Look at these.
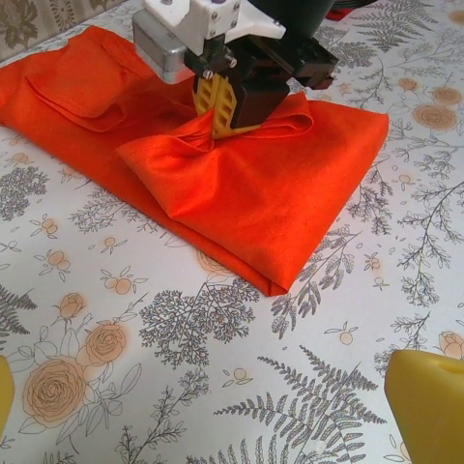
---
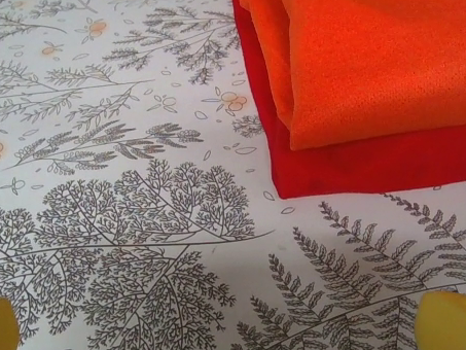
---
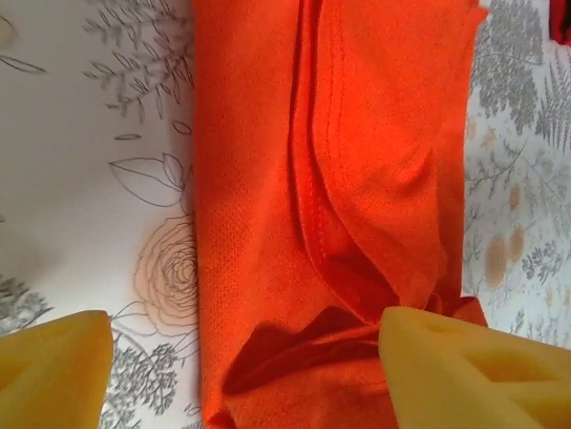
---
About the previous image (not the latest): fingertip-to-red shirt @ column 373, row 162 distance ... 125 mm.
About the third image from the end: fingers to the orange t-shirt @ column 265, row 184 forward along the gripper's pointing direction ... 194 mm.
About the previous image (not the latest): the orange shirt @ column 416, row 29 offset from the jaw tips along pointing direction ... 99 mm.
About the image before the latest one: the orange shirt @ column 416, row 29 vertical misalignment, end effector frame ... 52 mm up.
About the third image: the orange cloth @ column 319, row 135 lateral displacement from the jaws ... 29 mm to the right.
